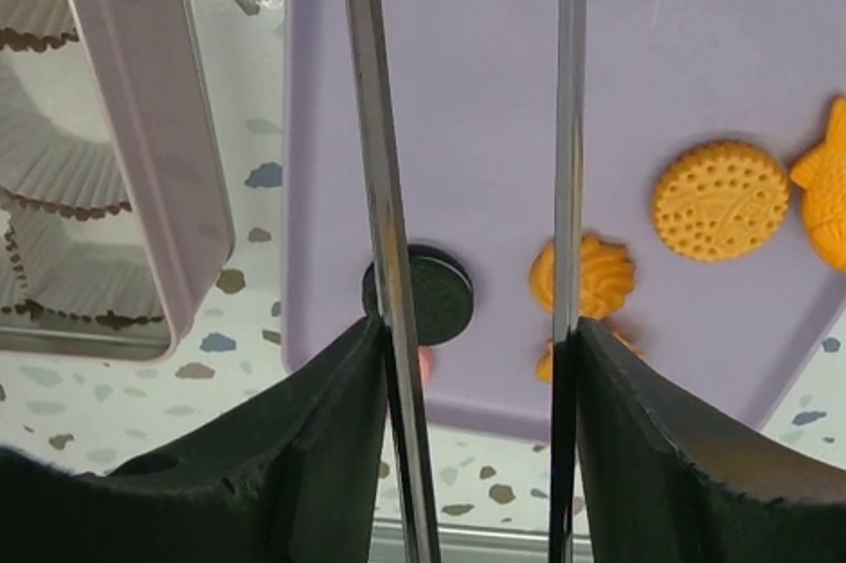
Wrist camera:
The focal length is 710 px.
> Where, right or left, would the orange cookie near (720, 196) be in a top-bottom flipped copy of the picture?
right
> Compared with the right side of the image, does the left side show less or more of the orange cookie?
less
